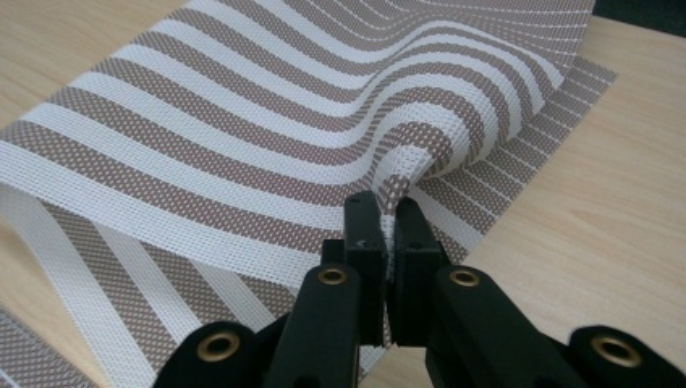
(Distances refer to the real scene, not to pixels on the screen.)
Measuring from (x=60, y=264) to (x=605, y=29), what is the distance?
1.116 ft

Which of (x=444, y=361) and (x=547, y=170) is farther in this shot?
(x=547, y=170)

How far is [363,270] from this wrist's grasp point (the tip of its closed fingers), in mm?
37

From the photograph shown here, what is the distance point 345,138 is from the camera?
0.605 feet

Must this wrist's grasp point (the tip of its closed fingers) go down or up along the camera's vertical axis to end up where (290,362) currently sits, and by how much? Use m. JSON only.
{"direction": "down", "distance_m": 0.018}

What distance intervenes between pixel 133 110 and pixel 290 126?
76 millimetres

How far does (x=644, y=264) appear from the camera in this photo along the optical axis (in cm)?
15.6

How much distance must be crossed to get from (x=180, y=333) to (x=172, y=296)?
18 mm

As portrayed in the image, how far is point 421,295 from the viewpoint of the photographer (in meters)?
0.075

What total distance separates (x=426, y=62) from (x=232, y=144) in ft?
0.336

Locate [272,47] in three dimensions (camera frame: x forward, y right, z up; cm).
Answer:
(20.4, -4.1, 8.5)

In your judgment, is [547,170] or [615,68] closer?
[547,170]

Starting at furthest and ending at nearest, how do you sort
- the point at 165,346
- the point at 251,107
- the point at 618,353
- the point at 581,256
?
the point at 251,107
the point at 581,256
the point at 165,346
the point at 618,353

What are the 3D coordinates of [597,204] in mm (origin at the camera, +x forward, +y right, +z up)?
(172, 126, -5)

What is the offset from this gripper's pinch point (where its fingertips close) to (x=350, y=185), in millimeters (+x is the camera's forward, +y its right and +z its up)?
(62, -5, 11)

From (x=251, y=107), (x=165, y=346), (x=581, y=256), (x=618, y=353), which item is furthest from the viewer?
(x=251, y=107)

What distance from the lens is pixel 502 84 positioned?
15.0 cm

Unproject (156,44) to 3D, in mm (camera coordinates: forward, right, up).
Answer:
(181, -96, 77)

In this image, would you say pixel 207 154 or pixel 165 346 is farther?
pixel 207 154

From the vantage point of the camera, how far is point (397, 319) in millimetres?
78

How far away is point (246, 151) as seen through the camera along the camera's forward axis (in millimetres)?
180

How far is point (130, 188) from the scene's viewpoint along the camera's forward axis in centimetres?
15.8

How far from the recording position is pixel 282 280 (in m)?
0.142

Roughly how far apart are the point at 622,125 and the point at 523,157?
66 mm

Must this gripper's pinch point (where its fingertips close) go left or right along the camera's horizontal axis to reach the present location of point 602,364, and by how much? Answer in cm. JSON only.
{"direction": "right", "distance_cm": 3.0}

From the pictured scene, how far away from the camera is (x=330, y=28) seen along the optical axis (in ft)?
0.722

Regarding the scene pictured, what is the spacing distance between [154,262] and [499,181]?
6.47 inches
